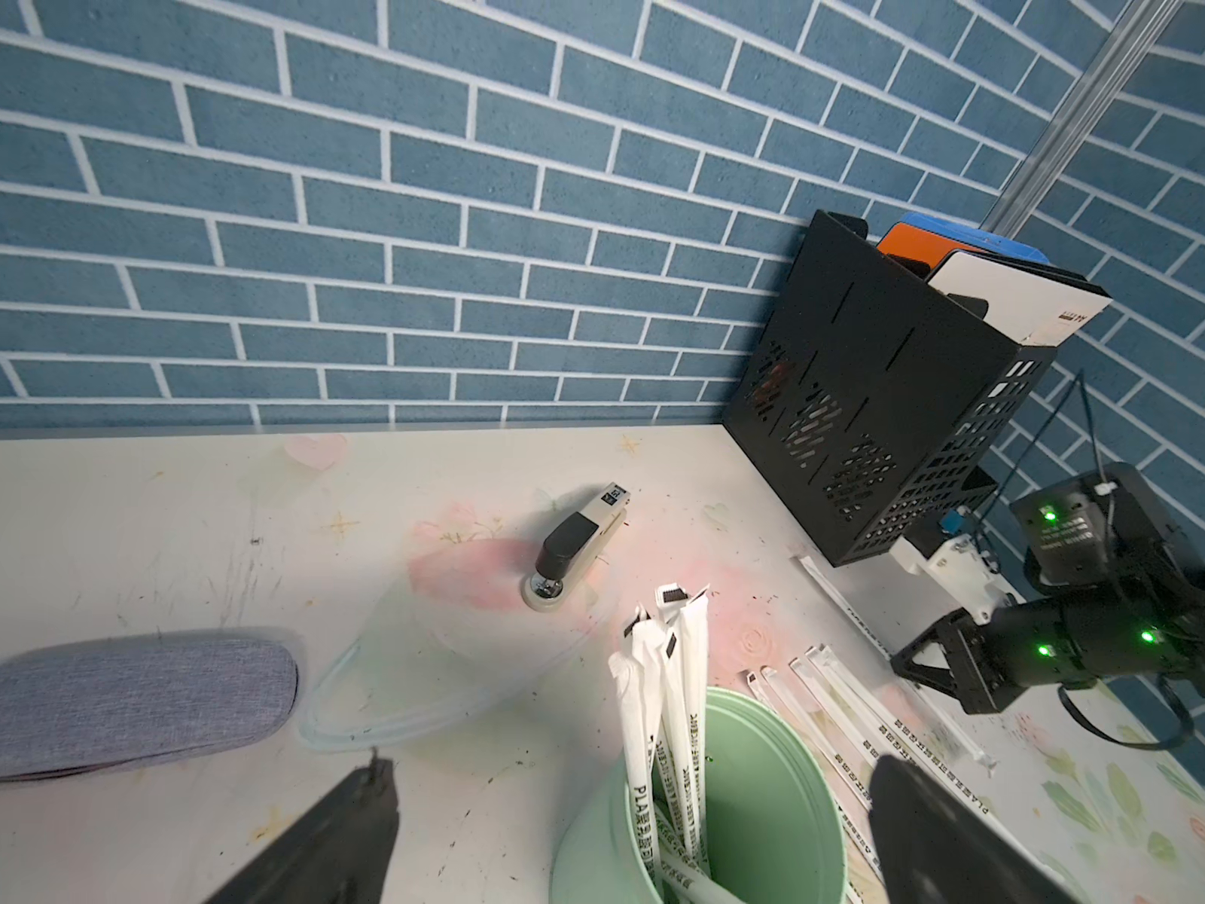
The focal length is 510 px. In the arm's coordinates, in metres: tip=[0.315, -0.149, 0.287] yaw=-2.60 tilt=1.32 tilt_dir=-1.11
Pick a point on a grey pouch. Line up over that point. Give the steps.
Grey pouch: at (103, 704)
Spot straight below the gripper: below the image
Offset right in the image ≈ -0.226 m
Offset up in the image ≈ 0.093 m
Image right, in the arm's axes = (cos(yaw), sin(yaw)) = (cos(-2.60), sin(-2.60)) = (-0.857, -0.516)
Image up, in the arm's axes = (-sin(yaw), cos(yaw)) = (0.516, -0.857)
Move = offset right × image right + offset up × image up = -0.226 × (-0.857, -0.516) + 0.093 × (0.516, -0.857) = (0.242, 0.037) m
New position = tip + move = (0.315, -0.149) + (0.242, 0.037) = (0.557, -0.112) m
Length of the move = √(0.242² + 0.037²) = 0.245 m
Lined up before the move (within 0.02 m)? 0.245 ≥ 0.02, so no
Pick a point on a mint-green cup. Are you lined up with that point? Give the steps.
Mint-green cup: at (768, 782)
Spot straight below the gripper: below the image
Offset right in the image ≈ 0.118 m
Offset up in the image ≈ 0.059 m
Image right, in the arm's axes = (cos(yaw), sin(yaw)) = (cos(-2.60), sin(-2.60)) = (-0.857, -0.516)
Image up, in the arm's axes = (-sin(yaw), cos(yaw)) = (0.516, -0.857)
Move = offset right × image right + offset up × image up = 0.118 × (-0.857, -0.516) + 0.059 × (0.516, -0.857) = (-0.071, -0.111) m
New position = tip + move = (0.315, -0.149) + (-0.071, -0.111) = (0.244, -0.260) m
Length of the move = √((-0.071)² + (-0.111)²) = 0.132 m
Lined up (within 0.02 m)? 0.132 ≥ 0.02, so no
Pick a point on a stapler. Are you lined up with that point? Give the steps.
Stapler: at (575, 541)
Spot straight below the gripper: below the image
Offset right in the image ≈ 0.019 m
Offset up in the image ≈ 0.247 m
Image right, in the arm's axes = (cos(yaw), sin(yaw)) = (cos(-2.60), sin(-2.60)) = (-0.857, -0.516)
Image up, in the arm's axes = (-sin(yaw), cos(yaw)) = (0.516, -0.857)
Move = offset right × image right + offset up × image up = 0.019 × (-0.857, -0.516) + 0.247 × (0.516, -0.857) = (0.111, -0.221) m
New position = tip + move = (0.315, -0.149) + (0.111, -0.221) = (0.426, -0.370) m
Length of the move = √(0.111² + (-0.221)²) = 0.247 m
Lined up (within 0.02 m)? 0.247 ≥ 0.02, so no
